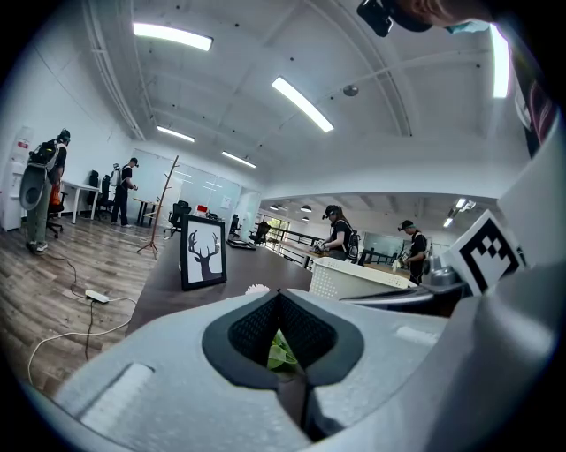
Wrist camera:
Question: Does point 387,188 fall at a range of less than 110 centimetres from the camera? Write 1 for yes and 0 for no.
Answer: 0

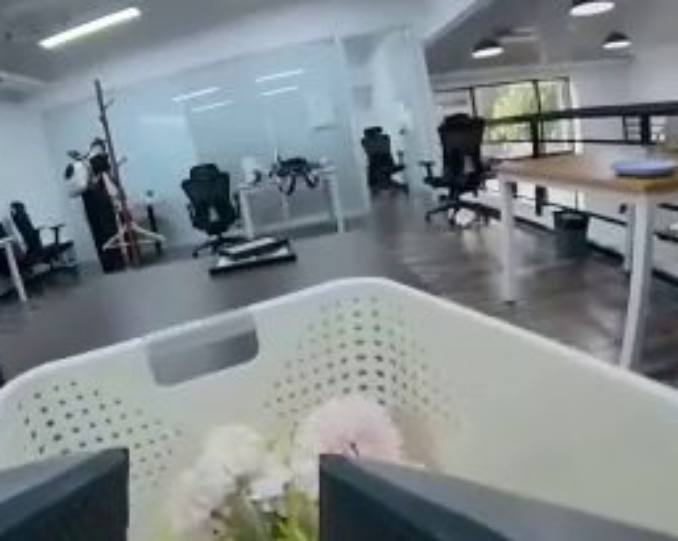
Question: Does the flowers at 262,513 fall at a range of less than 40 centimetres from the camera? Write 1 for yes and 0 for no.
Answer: 1

